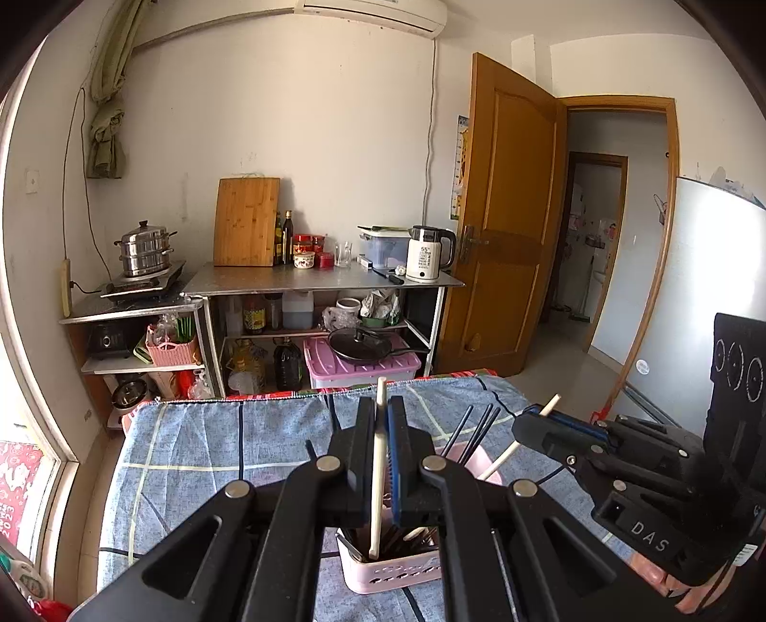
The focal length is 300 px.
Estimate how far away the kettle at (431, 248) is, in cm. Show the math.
Physical size ≈ 23.9 cm
Opposite edges: (428, 281), (434, 227)
Size in pixels = √((434 - 428)² + (281 - 227)²) = 54 px
Depth = focal length · physical size / size in pixels = 300 · 23.9 / 54 = 132.8 cm
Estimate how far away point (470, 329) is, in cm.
162.5
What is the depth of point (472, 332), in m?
1.640
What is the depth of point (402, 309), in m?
1.687
